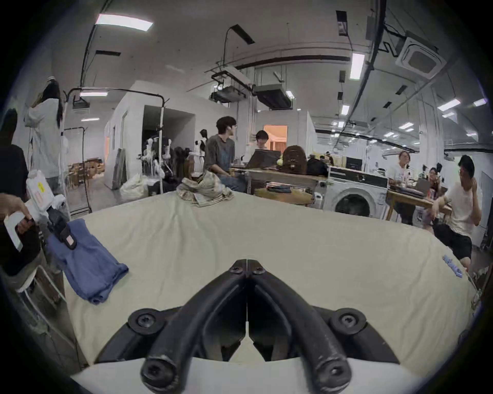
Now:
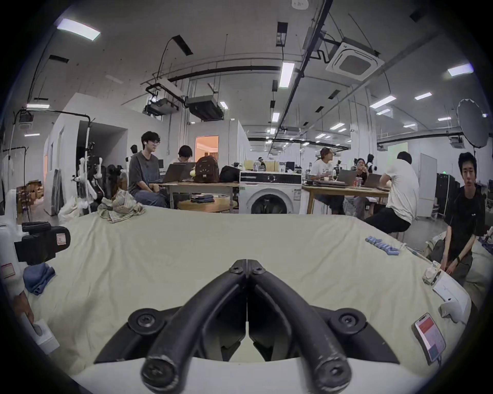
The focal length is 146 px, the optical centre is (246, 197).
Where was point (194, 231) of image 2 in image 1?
[301, 226]
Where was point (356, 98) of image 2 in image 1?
[423, 97]
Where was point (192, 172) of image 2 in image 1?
[280, 161]
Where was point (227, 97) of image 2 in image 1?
[293, 87]
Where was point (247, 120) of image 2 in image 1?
[314, 111]
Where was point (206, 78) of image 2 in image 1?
[271, 67]
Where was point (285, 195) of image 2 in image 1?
[370, 198]
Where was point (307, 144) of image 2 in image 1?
[375, 141]
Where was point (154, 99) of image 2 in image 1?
[220, 87]
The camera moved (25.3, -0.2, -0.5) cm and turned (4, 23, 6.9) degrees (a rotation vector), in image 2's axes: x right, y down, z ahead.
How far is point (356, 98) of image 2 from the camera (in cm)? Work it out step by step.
In image 1: (423, 97)
Lens distortion: too large to triangulate
Depth ≈ 424.1 cm
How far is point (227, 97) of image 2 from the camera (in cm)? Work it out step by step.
In image 1: (293, 87)
Lens distortion: too large to triangulate
Depth ≈ 598.8 cm
